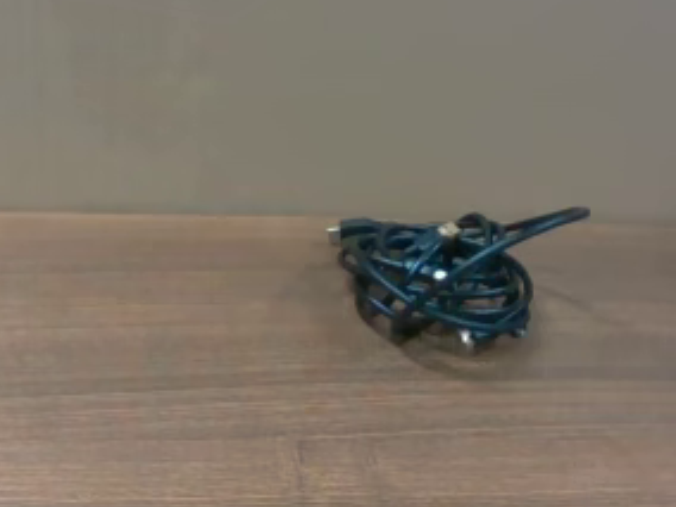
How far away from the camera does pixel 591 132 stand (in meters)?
0.66

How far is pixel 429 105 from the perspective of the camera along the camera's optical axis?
2.045 ft

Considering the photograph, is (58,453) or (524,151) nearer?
(58,453)

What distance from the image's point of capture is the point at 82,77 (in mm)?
554

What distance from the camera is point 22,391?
1.249ft

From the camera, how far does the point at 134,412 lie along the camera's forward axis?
380 millimetres

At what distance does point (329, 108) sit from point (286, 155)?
0.160 ft

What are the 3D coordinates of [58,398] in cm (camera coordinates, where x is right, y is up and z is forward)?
(-14.5, -7.5, 38.1)

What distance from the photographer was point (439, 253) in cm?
49.7

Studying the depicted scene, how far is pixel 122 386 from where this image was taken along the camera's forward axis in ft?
1.30

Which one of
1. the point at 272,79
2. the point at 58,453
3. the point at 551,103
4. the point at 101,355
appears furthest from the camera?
the point at 551,103

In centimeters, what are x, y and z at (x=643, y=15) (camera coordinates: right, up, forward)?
(22.5, 17.7, 62.9)

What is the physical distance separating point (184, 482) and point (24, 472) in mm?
73

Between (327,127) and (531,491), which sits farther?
(327,127)

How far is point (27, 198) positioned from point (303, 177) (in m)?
0.22

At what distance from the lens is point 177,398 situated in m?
0.40

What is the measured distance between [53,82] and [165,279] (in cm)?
17.4

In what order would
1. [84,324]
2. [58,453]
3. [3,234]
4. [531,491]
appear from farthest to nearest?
1. [3,234]
2. [84,324]
3. [531,491]
4. [58,453]

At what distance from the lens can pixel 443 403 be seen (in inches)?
16.68

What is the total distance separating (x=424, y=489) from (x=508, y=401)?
0.10m

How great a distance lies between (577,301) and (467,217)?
9.3 cm

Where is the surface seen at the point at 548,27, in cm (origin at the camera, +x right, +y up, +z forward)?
(15.4, 16.8, 61.7)

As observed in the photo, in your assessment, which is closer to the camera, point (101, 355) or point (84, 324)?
point (101, 355)
